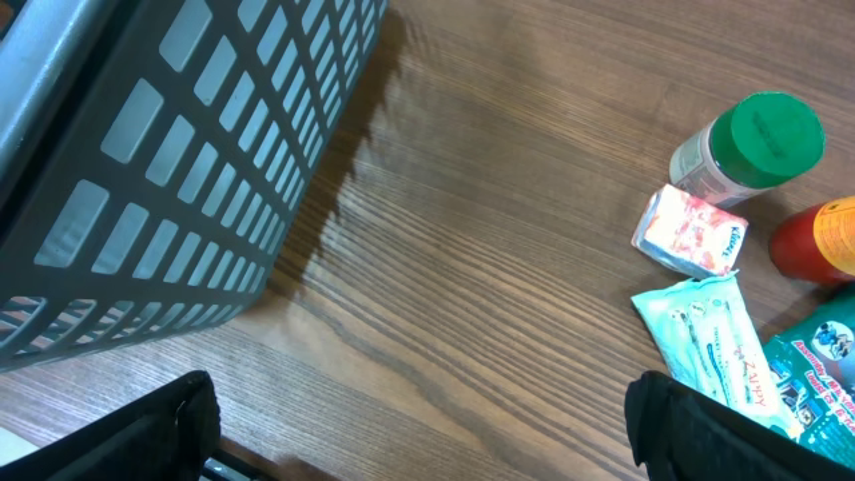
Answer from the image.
Query: Sideways adjustment for the teal packet @ (x=808, y=352)? Measure in mm. Roughly is fine. Answer in JSON. Use signs: + is right.
Result: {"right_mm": 294}
Query: Still short of the teal packet @ (x=808, y=352) after the jaws advance 300 millimeters straight ahead? Answer in JSON.
Result: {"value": false}
